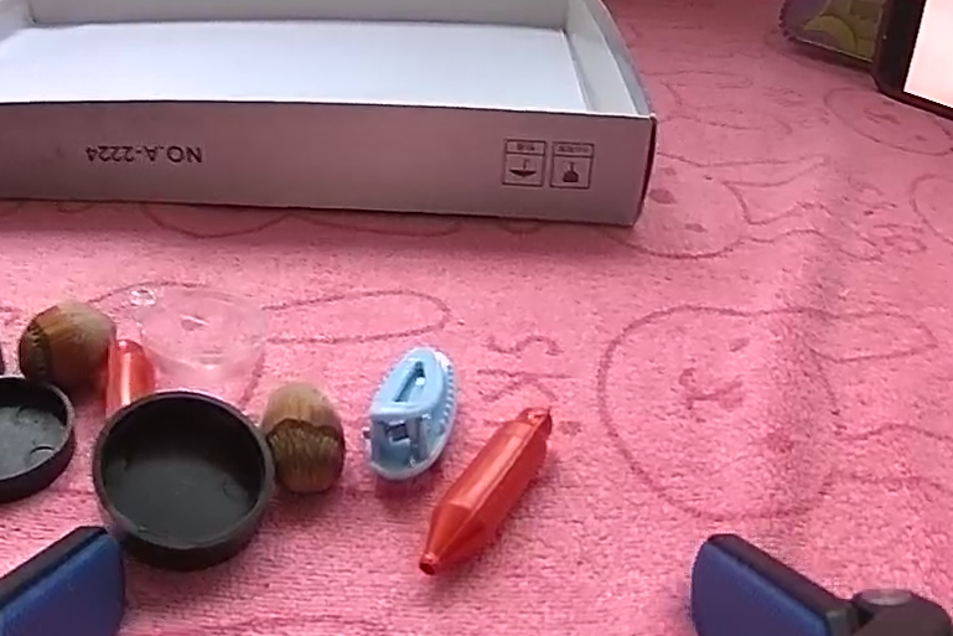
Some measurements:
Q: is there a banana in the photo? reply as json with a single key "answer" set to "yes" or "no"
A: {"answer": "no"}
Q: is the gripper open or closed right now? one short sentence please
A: the gripper is open.
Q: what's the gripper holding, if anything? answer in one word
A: nothing
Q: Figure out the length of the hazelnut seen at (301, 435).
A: 2.3 centimetres.
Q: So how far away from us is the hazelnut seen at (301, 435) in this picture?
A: 17.4 centimetres.
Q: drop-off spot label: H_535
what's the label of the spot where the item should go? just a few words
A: spot H_535
